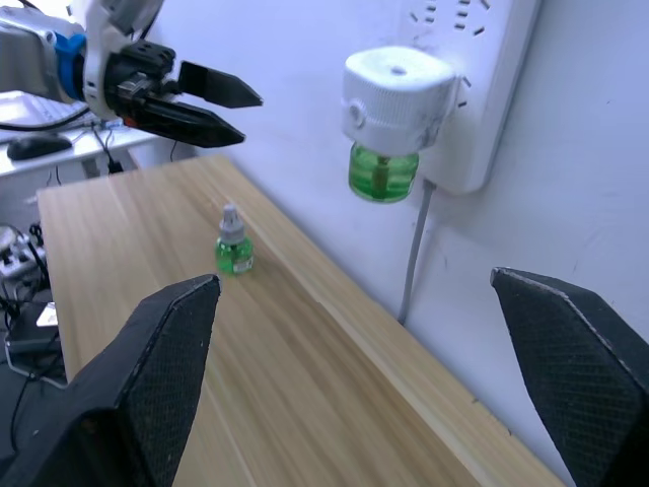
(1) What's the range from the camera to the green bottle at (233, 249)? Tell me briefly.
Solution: It's about 43.9 centimeters away.
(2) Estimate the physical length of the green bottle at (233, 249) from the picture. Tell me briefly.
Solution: Somewhere around 7.9 centimeters.
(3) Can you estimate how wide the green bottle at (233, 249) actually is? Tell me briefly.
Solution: About 3.4 centimeters, judging by the image.
